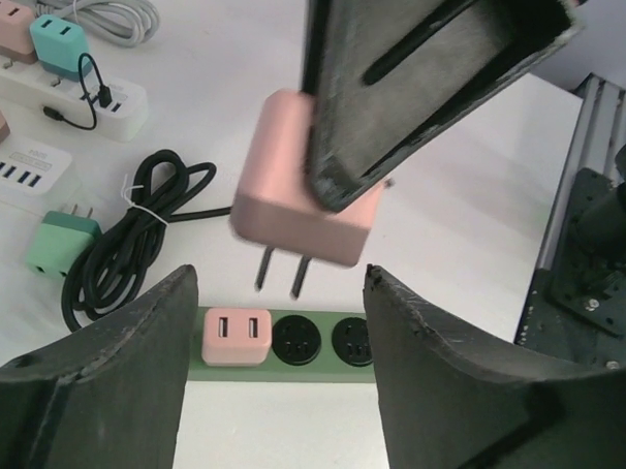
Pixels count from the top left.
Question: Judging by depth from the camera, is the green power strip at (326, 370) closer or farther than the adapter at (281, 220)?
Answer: Farther

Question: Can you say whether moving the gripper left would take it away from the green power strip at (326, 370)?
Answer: Yes

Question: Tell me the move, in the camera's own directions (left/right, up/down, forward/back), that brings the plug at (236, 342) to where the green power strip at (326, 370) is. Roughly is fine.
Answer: Right by 6 cm; down by 3 cm; forward by 5 cm

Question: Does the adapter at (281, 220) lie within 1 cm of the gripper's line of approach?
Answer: No

